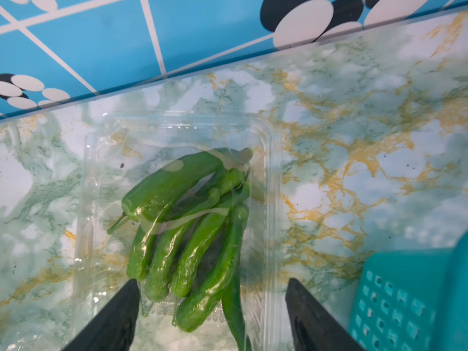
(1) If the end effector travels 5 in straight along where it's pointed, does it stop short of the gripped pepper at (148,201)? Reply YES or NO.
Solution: NO
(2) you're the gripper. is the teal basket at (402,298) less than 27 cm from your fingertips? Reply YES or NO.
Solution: YES
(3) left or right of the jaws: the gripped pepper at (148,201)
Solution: left
